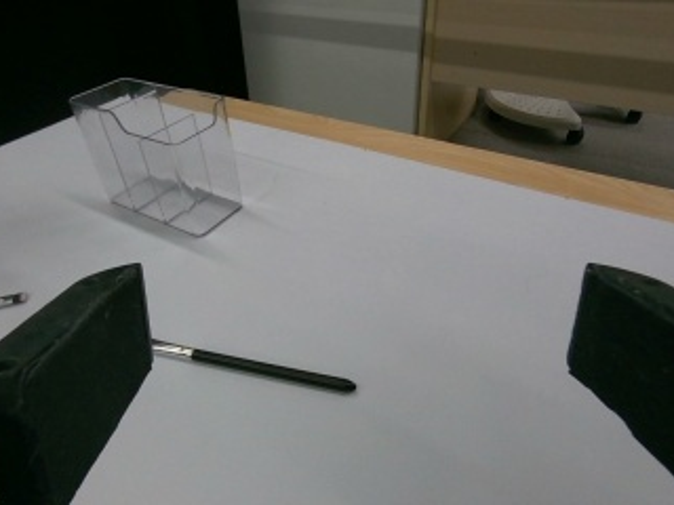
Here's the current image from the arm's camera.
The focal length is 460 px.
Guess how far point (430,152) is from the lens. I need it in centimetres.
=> 52.2 centimetres
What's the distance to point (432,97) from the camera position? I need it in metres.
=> 1.568 metres
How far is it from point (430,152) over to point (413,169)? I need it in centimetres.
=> 7.9 centimetres
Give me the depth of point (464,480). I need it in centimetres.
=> 21.9 centimetres
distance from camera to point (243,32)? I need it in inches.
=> 64.1 inches
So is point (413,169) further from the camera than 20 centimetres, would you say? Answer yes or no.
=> yes
